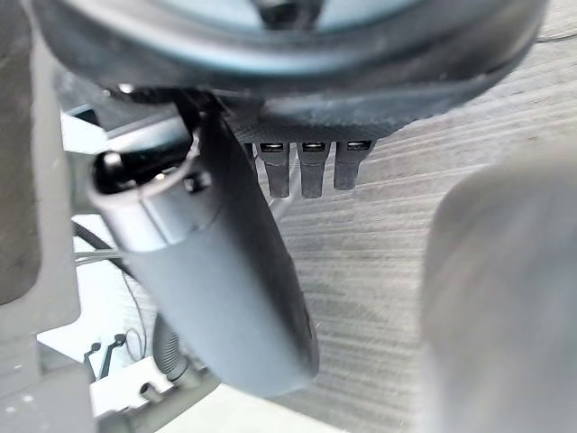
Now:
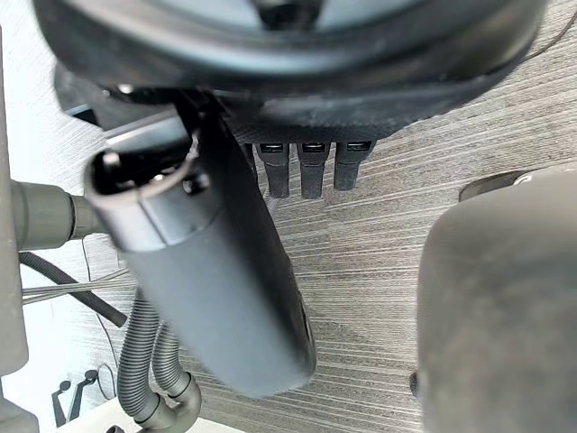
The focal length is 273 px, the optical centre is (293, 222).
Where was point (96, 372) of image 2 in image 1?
[125, 336]
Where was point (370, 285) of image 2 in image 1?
[393, 267]
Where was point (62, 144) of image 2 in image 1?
hidden
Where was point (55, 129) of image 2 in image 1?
hidden
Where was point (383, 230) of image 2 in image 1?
[412, 211]
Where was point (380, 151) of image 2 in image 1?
[413, 128]
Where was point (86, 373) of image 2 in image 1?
[115, 337]
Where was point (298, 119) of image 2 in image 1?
on the gripper
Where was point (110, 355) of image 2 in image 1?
[138, 321]
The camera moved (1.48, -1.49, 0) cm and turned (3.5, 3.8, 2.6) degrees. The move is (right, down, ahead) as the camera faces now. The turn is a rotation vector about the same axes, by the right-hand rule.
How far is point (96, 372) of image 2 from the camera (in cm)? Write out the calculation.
Match in image 1: (125, 336)
Lens distortion: small
With the camera's turn undone = (125, 336) rotated by (-3.5, -3.8, -2.6) degrees = (100, 370)
Parallax in x = 100 - 96 = 4 px, too small to triangulate
Depth ≈ 117.6 cm
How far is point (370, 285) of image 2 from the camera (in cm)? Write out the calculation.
Match in image 1: (393, 267)
Lens distortion: small
With the camera's turn undone = (393, 267) rotated by (-3.5, -3.8, -2.6) degrees = (376, 279)
Parallax in x = 376 - 370 = 6 px, too small to triangulate
Depth ≈ 62.1 cm
